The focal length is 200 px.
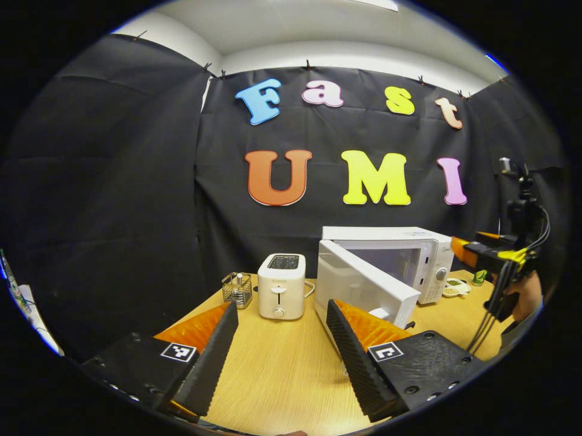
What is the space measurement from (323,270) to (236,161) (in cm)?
68.7

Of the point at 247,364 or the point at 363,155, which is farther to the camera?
the point at 363,155

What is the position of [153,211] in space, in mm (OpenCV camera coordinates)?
(-538, -34, 624)

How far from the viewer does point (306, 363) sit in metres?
0.276

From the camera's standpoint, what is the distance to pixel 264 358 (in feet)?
0.949

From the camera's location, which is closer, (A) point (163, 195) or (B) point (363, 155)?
(A) point (163, 195)

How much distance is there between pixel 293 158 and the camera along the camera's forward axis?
2.797ft

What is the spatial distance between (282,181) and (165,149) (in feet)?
1.797

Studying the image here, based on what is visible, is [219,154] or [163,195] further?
[219,154]

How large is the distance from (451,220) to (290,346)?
0.964 metres

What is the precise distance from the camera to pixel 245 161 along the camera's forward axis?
85.5cm

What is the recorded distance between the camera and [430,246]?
434mm

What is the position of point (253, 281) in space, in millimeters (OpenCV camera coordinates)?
(-149, 284, 717)

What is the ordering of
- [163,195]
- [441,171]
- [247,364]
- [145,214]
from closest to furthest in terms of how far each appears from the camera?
1. [247,364]
2. [145,214]
3. [163,195]
4. [441,171]

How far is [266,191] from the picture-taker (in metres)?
0.851

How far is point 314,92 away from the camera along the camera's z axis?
84.0 cm

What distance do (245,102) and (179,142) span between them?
0.436m

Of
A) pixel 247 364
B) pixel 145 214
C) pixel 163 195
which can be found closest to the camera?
pixel 247 364

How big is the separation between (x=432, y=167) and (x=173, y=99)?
4.332ft

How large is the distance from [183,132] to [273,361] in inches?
39.52

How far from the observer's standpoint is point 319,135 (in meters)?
0.847

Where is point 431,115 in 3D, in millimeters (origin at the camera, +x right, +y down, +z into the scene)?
(817, -678, 740)

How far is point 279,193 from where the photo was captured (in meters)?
0.850
